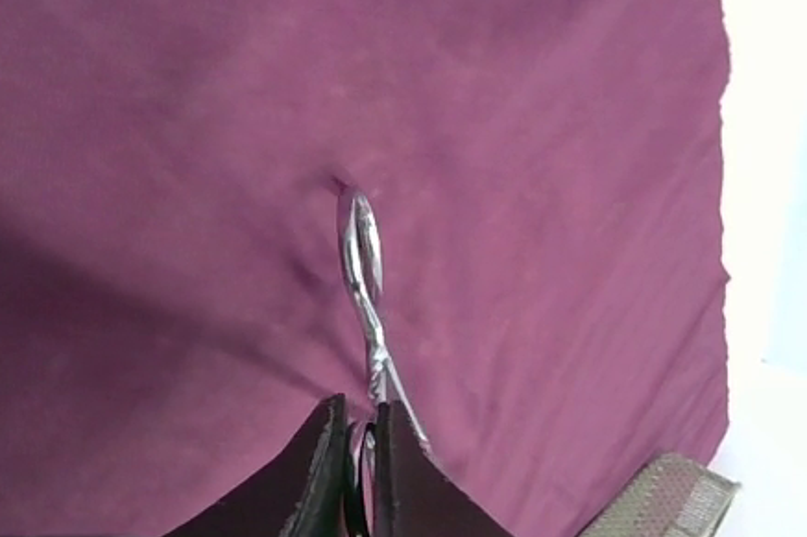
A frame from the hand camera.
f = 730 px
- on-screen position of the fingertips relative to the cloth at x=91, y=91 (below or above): below
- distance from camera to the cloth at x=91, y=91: 0.11 m
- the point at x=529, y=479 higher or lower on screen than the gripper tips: lower
